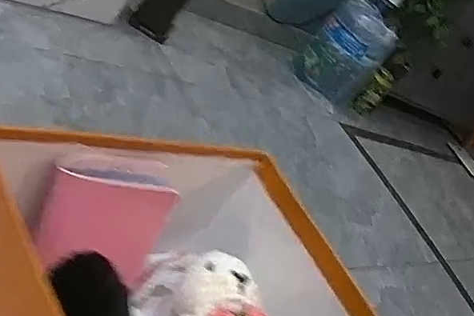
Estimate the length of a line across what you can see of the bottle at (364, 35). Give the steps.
True size ≈ 26.0 cm
Edge pixels: (334, 12), (389, 55)
Size in the image = √((389 − 334)² + (55 − 12)²) = 70 px
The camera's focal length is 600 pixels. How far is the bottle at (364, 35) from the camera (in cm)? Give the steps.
Depth = focal length × true size / size in the image = 600 × 26.0 / 70 = 222.9 cm
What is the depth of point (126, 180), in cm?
31.8
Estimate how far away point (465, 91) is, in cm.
279.6
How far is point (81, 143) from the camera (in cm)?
30.0
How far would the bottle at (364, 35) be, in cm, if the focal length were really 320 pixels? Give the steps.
Depth = focal length × true size / size in the image = 320 × 26.0 / 70 = 118.9 cm
